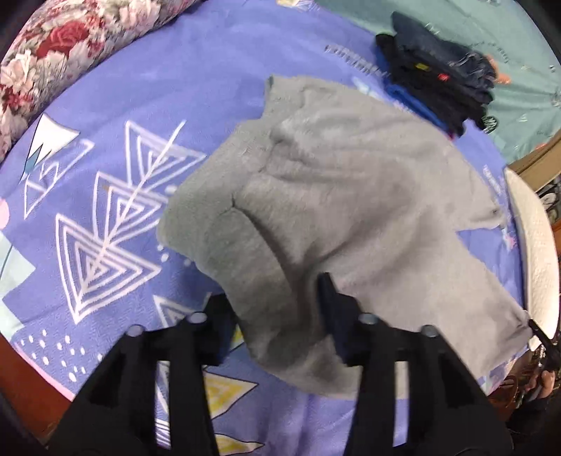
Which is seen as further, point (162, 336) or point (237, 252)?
point (237, 252)

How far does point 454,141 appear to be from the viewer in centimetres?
36.8

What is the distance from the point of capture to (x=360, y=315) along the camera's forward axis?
7.8 centimetres

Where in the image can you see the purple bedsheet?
(105,105)

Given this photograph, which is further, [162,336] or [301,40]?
[301,40]

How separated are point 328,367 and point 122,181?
20.1cm

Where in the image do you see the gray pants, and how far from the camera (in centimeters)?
[336, 196], 14.7 centimeters

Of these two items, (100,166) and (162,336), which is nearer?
(162,336)

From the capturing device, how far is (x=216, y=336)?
0.232 feet

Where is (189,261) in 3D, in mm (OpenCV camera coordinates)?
(-63, 26, 138)

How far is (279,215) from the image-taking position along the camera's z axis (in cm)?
13.1

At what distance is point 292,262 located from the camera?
0.130 m

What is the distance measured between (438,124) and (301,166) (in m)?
0.400

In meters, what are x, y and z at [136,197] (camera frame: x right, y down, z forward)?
(-0.112, -0.020, 0.141)

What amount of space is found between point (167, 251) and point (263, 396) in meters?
0.120

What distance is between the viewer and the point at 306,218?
13.7 centimetres

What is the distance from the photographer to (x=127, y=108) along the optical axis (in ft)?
0.532

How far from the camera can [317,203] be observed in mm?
141

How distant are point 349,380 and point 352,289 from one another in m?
0.062
